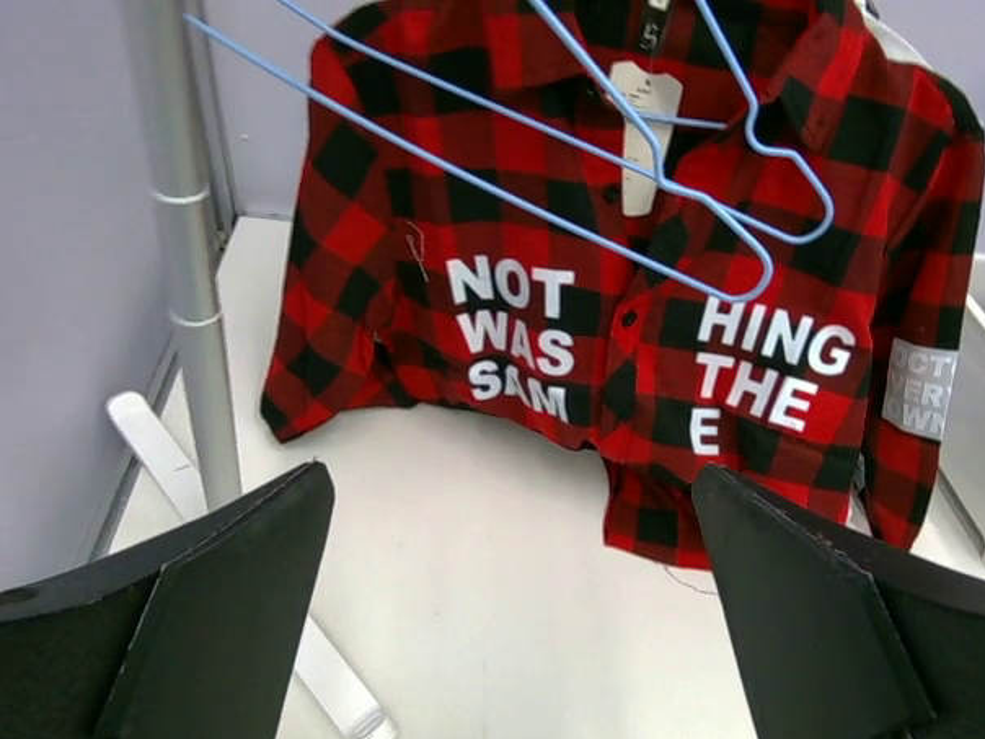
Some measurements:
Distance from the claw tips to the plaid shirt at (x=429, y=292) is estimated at 0.368 meters.
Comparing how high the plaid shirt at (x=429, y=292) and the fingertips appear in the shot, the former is higher.
